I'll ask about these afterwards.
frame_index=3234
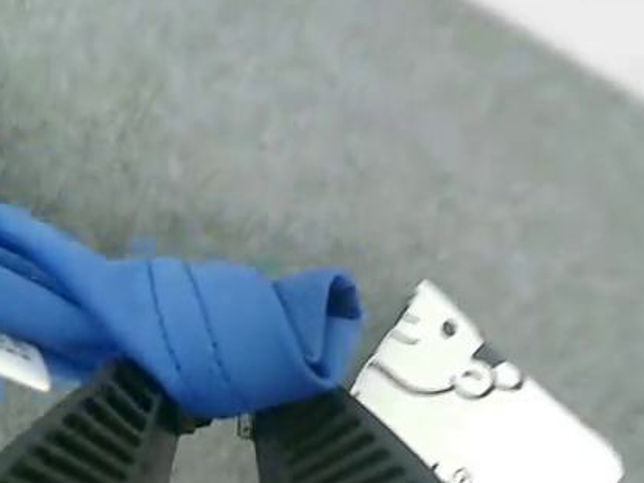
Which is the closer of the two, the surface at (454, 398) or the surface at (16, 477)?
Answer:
The surface at (16, 477).
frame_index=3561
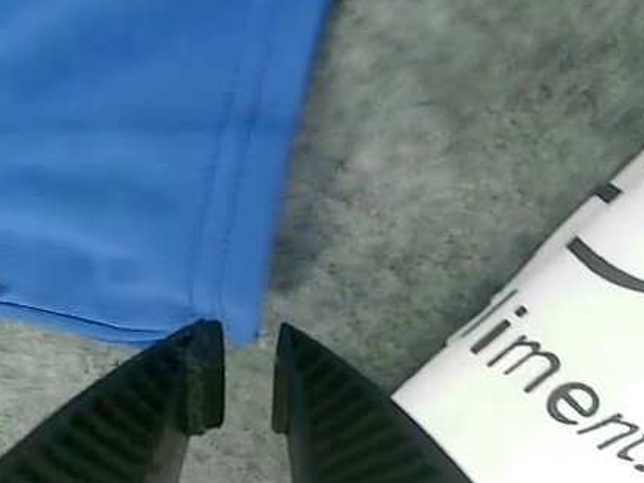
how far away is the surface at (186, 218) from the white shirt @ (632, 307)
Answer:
11.5 cm.
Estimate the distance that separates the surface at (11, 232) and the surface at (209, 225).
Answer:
5.4 cm.
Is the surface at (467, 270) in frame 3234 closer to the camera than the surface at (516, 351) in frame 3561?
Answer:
No.
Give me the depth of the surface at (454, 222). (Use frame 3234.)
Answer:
45.9 cm.
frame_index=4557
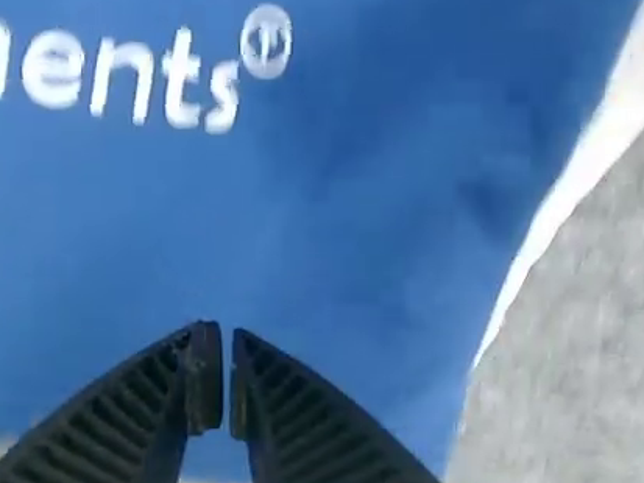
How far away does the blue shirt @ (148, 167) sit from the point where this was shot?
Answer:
14.5 cm.
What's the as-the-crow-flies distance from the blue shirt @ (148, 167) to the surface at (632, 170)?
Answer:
13.6 cm.
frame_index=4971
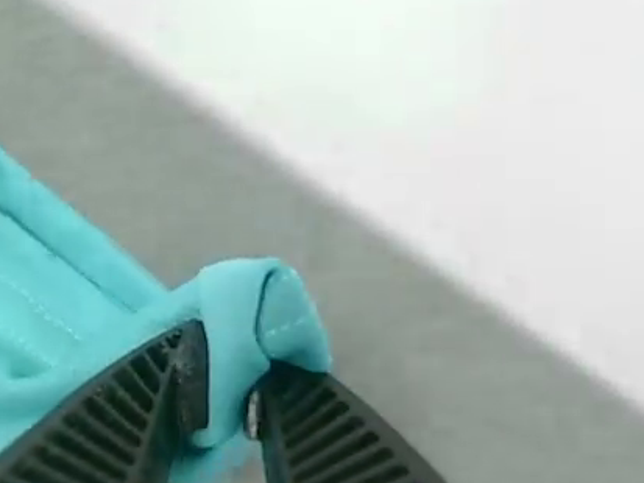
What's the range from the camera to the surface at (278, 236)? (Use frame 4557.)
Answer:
14.8 cm.
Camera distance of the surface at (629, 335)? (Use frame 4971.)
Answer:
54.2 cm.
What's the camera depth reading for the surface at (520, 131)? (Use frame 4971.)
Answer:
45.8 cm.
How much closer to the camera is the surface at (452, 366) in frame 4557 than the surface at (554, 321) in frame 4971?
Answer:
38.6 cm.
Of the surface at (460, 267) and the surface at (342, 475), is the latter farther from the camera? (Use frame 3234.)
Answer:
No.
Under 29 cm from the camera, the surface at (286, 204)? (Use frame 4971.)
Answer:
No.
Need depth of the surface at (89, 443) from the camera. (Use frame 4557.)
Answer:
9.6 cm.
